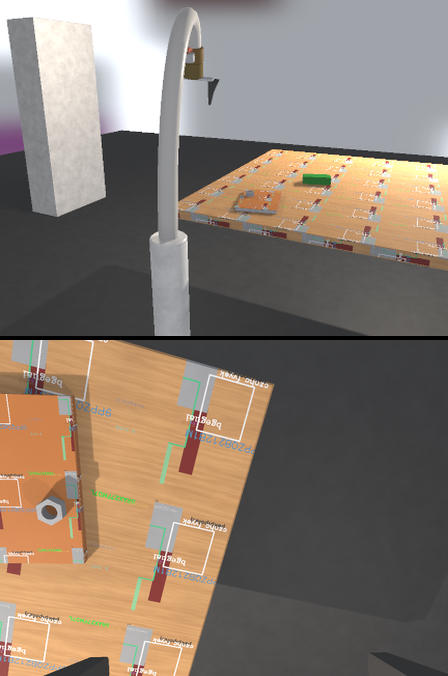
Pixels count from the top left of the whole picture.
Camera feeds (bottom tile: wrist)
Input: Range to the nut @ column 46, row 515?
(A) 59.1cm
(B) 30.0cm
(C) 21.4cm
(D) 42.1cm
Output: (D)
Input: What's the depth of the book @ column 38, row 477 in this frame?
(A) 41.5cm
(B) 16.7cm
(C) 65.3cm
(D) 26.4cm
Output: (A)
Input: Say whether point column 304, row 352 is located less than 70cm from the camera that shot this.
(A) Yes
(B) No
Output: (B)
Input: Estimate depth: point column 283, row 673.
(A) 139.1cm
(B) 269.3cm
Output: (A)
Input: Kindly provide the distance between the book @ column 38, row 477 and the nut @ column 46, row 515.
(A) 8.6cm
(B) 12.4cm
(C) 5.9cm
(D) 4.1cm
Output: (D)
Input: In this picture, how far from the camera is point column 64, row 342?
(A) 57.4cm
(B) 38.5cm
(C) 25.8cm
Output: (B)
